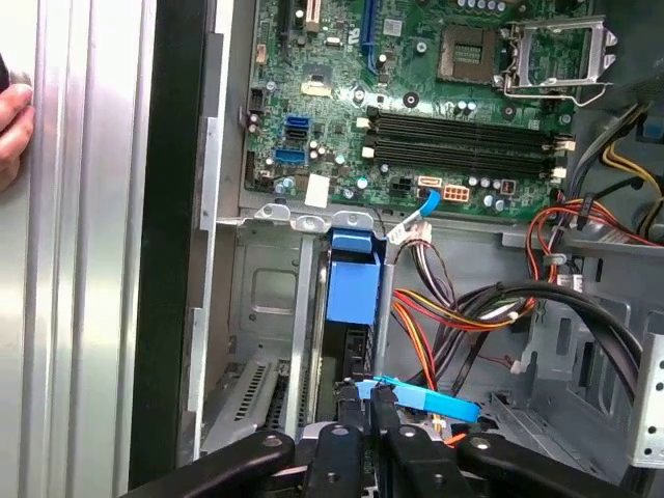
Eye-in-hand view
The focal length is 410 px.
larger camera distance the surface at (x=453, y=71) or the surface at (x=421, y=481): surface at (x=453, y=71)
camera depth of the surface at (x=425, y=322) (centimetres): 32
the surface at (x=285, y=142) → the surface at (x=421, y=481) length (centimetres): 27
